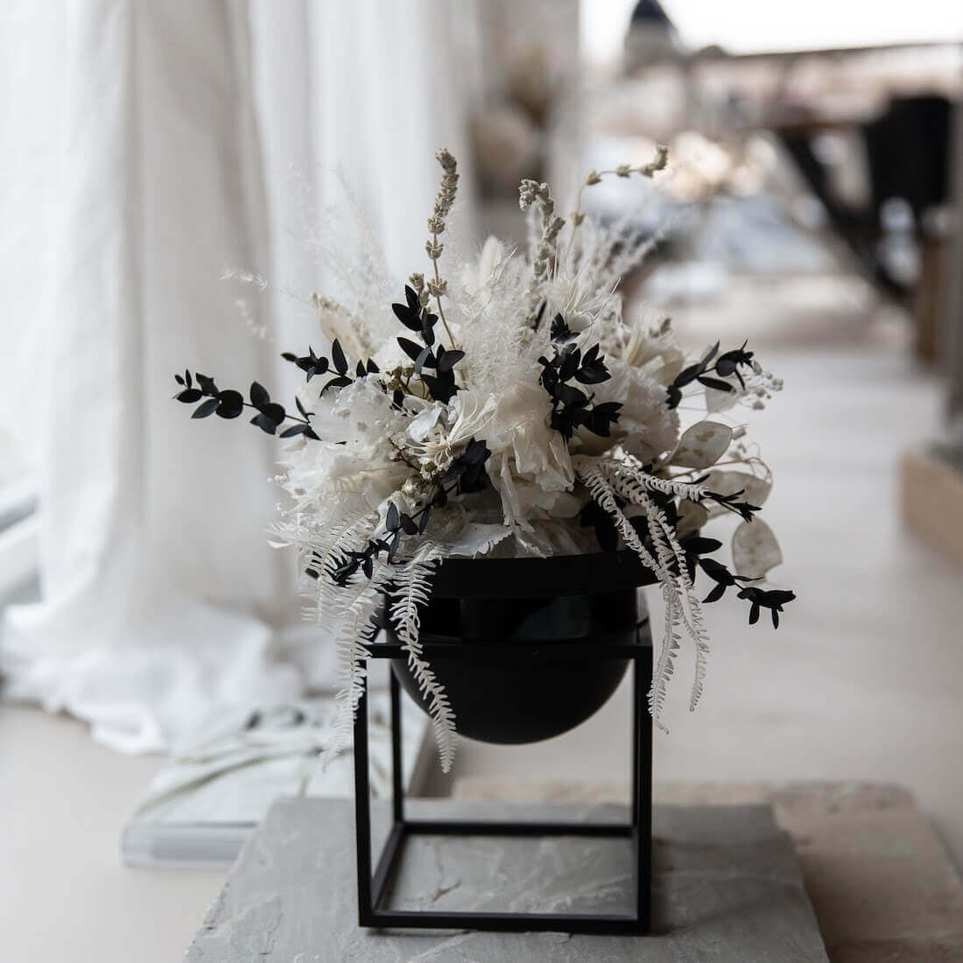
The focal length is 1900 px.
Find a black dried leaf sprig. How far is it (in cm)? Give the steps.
Pixel: (412, 523)
Edge pixels: (333, 580), (489, 452)
Apparent size = √((489 − 333)² + (580 − 452)²) = 202 px
Actual size ≈ 9.3 cm
Distance = focal length × actual size / apparent size = 1900 × 9.3 / 202 = 87.5 cm
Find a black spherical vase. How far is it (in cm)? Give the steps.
Pixel: (527, 622)
Edge pixels: (407, 691), (652, 580)
Apparent size = √((652 − 407)² + (691 − 580)²) = 269 px
Actual size ≈ 12.9 cm
Distance = focal length × actual size / apparent size = 1900 × 12.9 / 269 = 91.1 cm
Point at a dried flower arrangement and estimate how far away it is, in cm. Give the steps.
Pixel: (513, 442)
Edge pixels: (195, 413), (740, 432)
Apparent size = √((740 − 195)² + (432 − 413)²) = 545 px
Actual size ≈ 25.4 cm
Distance = focal length × actual size / apparent size = 1900 × 25.4 / 545 = 88.6 cm
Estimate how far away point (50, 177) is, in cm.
126.4
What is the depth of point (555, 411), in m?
0.874
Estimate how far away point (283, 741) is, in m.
1.261
